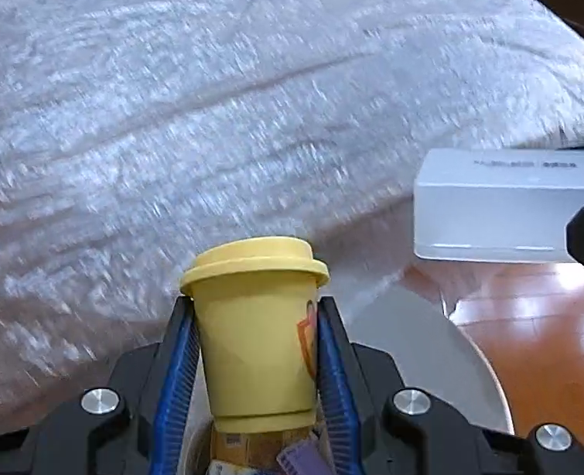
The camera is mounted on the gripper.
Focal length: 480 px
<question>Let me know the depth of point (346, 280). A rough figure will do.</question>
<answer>19 cm</answer>
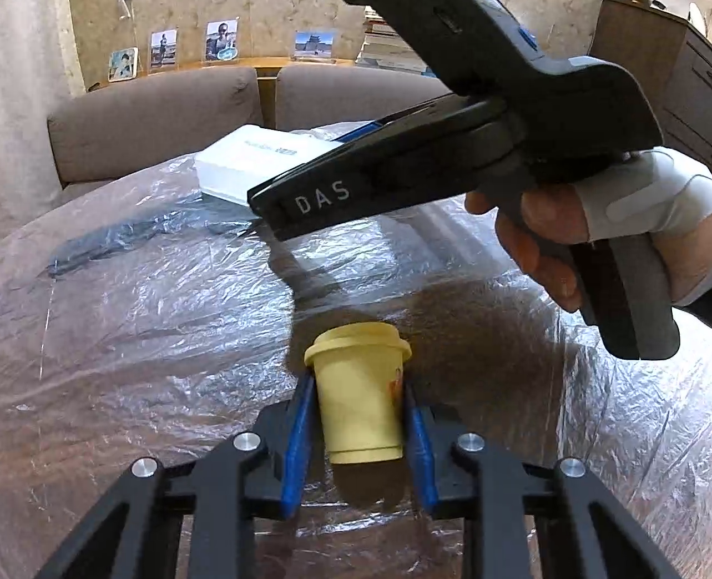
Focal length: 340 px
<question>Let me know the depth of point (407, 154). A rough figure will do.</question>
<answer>8 cm</answer>
